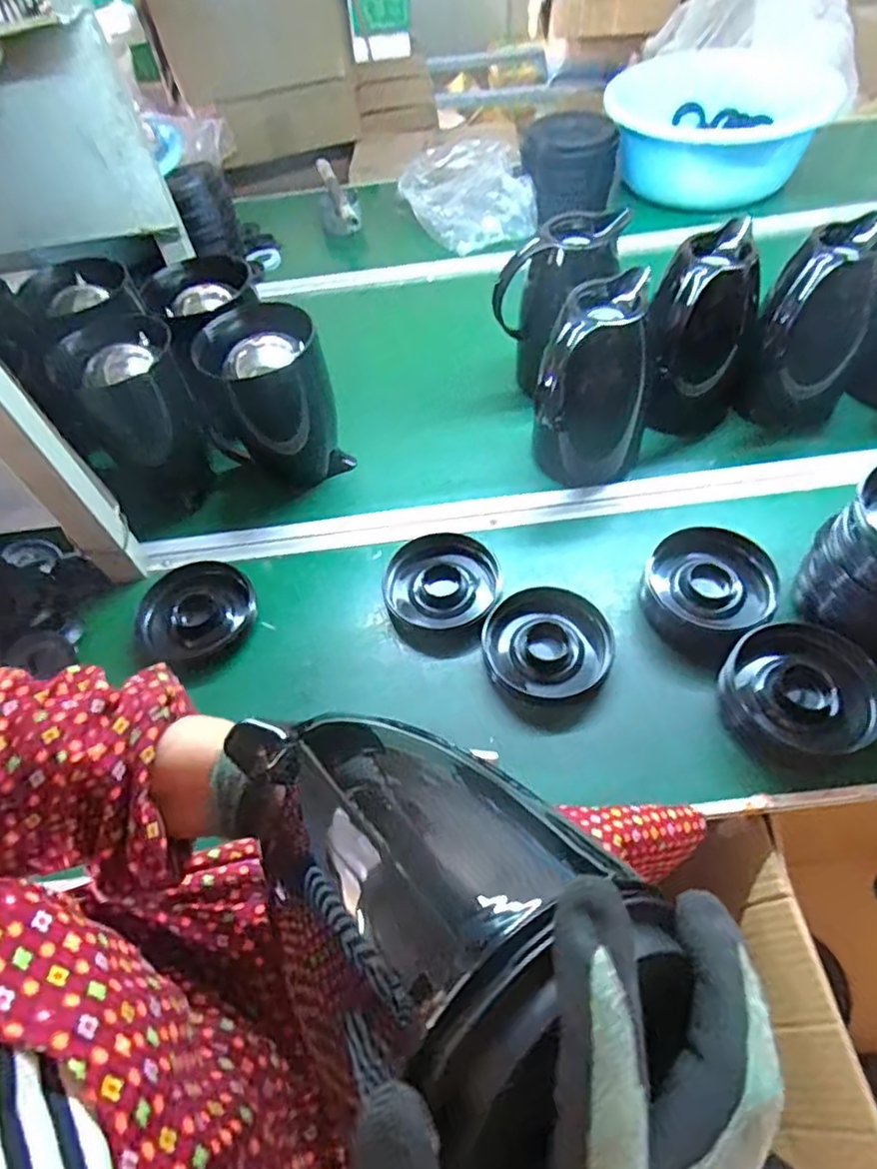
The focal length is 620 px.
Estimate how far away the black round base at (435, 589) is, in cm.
65.7
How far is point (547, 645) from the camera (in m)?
0.585
